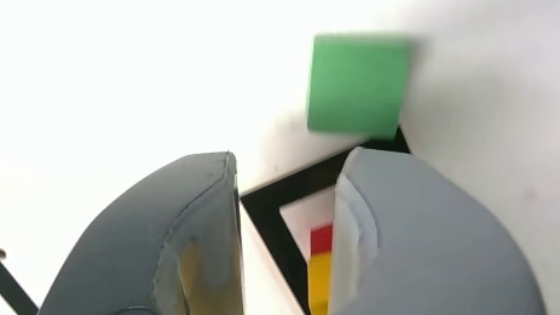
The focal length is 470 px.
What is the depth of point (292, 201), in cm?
27.5
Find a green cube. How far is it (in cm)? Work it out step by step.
Position in the image: (358, 81)
Edges: (309, 79), (405, 89)
Size in the image = sqrt((405 - 309)^2 + (89 - 79)^2) = 97 px
True size: about 4.1 cm
Distance from the camera = focal length * true size / size in the image = 470 * 4.1 / 97 = 19.9 cm
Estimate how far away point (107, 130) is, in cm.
27.2
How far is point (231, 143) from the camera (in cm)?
26.5
